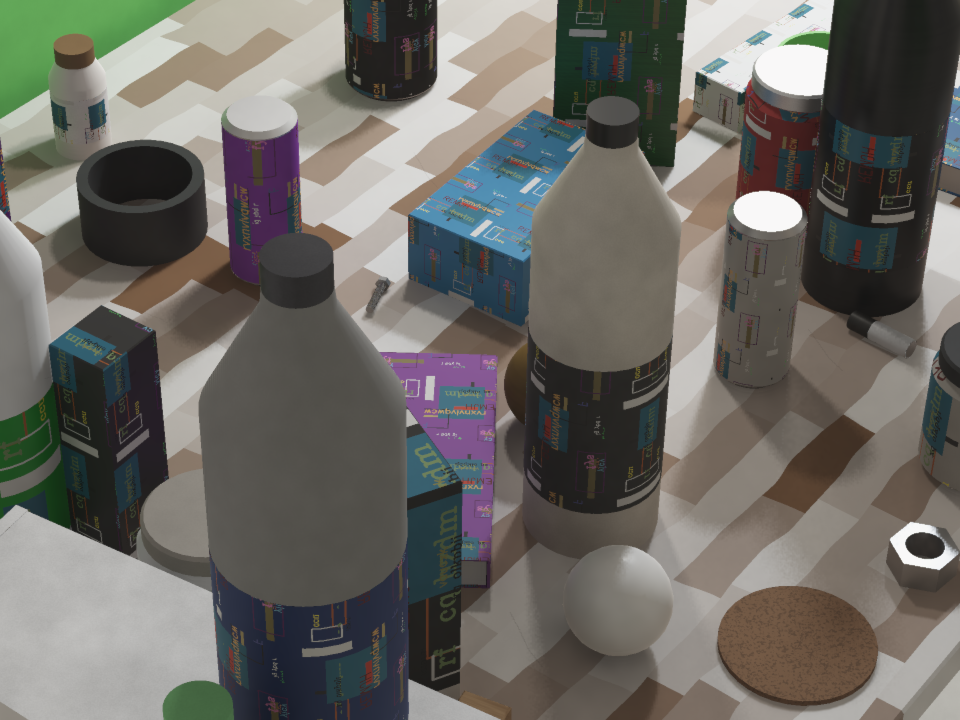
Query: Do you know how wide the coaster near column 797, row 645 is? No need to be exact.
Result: Approximately 0.1 m.
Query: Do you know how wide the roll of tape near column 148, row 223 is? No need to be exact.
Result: Approximately 0.1 m.
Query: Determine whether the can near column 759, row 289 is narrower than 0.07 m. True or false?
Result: True.
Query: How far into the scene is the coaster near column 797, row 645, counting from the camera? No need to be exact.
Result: Approximately 1.5 m.
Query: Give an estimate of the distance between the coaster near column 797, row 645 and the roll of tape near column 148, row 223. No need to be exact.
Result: Approximately 0.6 m.
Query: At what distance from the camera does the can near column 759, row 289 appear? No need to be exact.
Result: Approximately 1.6 m.
